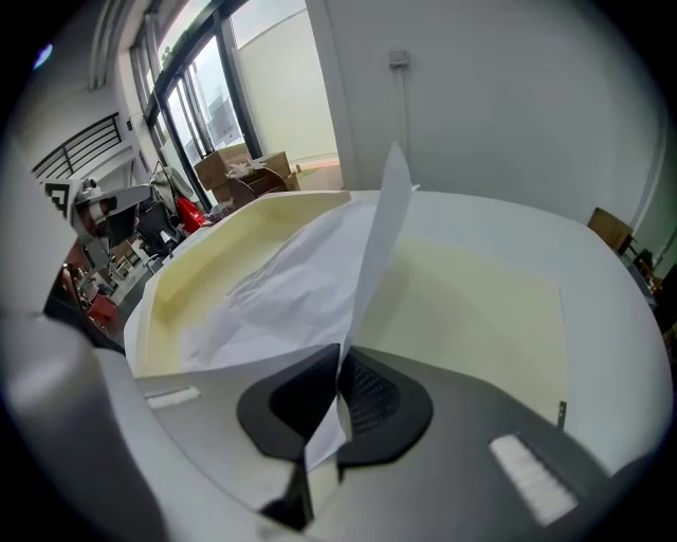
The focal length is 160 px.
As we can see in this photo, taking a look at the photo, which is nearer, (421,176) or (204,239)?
(204,239)

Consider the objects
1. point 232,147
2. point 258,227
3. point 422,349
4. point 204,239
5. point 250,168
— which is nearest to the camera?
point 422,349

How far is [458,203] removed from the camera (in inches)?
10.73

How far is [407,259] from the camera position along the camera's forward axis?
0.183 metres

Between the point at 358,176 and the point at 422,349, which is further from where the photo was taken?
the point at 358,176

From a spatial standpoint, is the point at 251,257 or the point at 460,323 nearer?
the point at 460,323

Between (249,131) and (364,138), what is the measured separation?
1.148 metres

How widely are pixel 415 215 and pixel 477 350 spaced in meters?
0.228

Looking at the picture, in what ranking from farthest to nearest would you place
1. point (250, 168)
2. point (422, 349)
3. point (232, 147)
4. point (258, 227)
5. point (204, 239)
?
point (232, 147), point (250, 168), point (258, 227), point (204, 239), point (422, 349)

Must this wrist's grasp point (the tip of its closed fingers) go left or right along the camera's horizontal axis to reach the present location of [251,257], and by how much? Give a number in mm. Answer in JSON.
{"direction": "left", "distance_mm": 146}

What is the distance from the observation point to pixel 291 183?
1093 mm

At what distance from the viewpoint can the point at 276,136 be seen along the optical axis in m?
1.101

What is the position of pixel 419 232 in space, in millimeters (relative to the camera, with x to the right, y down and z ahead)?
(114, -53, 220)

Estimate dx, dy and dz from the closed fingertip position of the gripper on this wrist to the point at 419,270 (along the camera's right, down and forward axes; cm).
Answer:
(9.3, -5.0, 6.1)

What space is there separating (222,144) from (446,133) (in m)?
2.085

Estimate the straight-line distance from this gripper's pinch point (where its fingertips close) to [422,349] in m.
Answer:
0.070

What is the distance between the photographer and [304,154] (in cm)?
117.2

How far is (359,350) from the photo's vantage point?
9.3 cm

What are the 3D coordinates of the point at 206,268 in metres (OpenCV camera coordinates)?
(-0.226, 0.001, 0.221)

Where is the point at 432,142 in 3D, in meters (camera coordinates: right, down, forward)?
(0.435, -0.607, 0.593)

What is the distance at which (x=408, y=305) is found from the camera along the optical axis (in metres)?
0.140

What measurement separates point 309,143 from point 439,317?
1.464 meters

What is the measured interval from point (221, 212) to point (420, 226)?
0.965 metres

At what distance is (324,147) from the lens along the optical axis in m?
1.084

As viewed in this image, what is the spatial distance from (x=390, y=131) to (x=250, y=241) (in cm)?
83.1

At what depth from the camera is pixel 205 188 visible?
0.704 m
